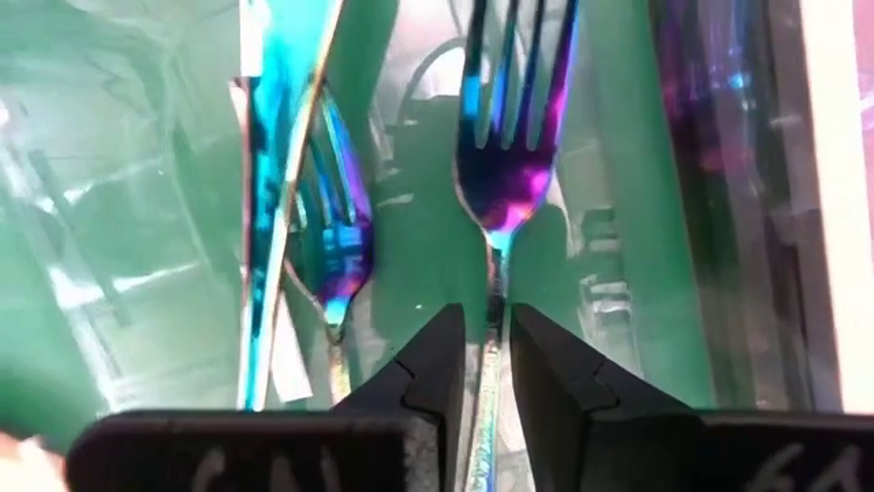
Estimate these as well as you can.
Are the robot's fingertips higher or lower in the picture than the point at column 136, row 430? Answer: Higher.
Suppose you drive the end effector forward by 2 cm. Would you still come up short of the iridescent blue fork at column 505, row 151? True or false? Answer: False.
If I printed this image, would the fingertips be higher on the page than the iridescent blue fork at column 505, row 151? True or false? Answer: False.
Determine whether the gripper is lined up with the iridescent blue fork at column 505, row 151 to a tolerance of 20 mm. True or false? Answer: False.
